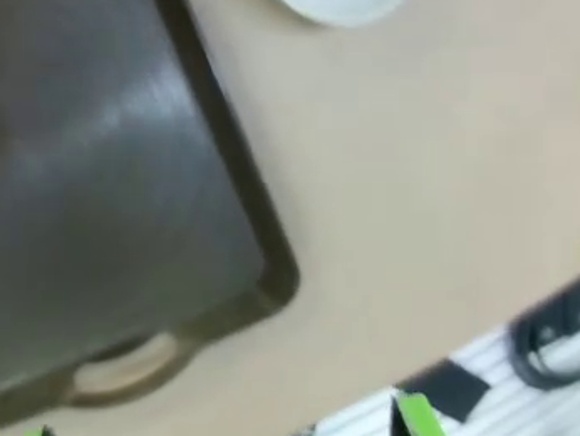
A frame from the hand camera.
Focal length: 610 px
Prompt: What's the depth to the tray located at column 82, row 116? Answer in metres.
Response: About 0.39 m.

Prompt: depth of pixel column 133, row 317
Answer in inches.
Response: 17 in from the camera.

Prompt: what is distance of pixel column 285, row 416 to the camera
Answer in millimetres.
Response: Pixel column 285, row 416 sits about 502 mm away.

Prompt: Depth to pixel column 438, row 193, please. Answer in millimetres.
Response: Its depth is about 489 mm.

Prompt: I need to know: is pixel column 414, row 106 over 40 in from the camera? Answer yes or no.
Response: No

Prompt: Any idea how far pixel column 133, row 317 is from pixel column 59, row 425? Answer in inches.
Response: Just about 4 in.

